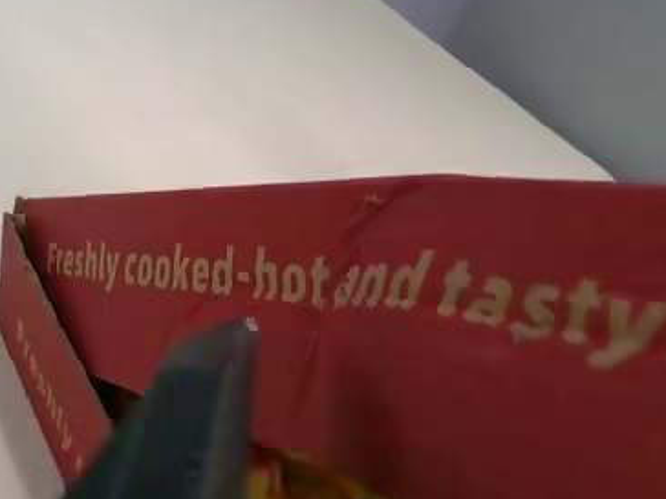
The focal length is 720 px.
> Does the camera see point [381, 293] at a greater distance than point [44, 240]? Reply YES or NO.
NO
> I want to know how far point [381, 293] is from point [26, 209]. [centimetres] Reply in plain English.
It's about 15.6 centimetres.
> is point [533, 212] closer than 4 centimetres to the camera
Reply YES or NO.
NO
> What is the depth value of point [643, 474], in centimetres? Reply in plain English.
Around 6.5 centimetres.
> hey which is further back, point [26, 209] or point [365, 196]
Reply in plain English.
Point [26, 209].
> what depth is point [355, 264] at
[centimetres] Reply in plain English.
It's 10.8 centimetres away.
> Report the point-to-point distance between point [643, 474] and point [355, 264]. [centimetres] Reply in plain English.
Close to 5.4 centimetres.
